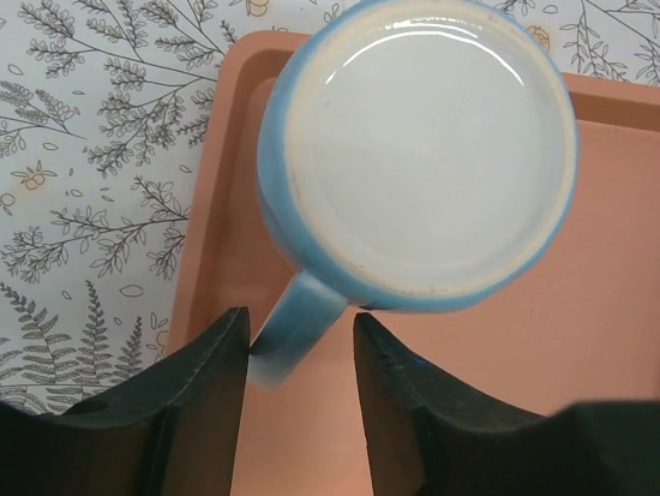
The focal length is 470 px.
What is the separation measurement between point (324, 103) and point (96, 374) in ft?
0.556

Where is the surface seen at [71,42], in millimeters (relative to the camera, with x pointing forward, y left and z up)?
(206, 116, 92)

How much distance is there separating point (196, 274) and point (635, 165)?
0.647ft

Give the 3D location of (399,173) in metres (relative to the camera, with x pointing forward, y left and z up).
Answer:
(0.111, -0.016, 0.017)

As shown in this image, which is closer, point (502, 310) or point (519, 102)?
point (519, 102)

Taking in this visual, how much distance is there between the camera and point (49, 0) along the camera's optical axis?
205 millimetres

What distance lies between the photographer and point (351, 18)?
0.363ft

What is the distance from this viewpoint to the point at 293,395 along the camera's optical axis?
0.660ft

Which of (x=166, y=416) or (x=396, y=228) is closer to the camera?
(x=166, y=416)

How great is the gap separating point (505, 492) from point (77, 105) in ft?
0.738

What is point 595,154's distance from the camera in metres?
0.216

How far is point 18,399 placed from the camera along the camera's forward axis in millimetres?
203

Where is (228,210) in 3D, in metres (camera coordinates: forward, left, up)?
(0.195, 0.042, 0.015)

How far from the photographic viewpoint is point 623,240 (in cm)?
21.8

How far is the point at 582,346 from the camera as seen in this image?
0.216 meters

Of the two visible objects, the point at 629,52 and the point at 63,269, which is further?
the point at 629,52

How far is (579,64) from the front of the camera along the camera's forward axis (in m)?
0.231

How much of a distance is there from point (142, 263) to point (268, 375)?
0.100 m

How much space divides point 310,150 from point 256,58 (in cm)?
9.1

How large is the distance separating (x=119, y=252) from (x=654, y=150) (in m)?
0.244

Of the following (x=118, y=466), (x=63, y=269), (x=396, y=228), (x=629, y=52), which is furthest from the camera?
(x=629, y=52)

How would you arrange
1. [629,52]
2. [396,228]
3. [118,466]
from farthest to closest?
[629,52]
[396,228]
[118,466]

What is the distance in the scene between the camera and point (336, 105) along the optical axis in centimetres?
11.0
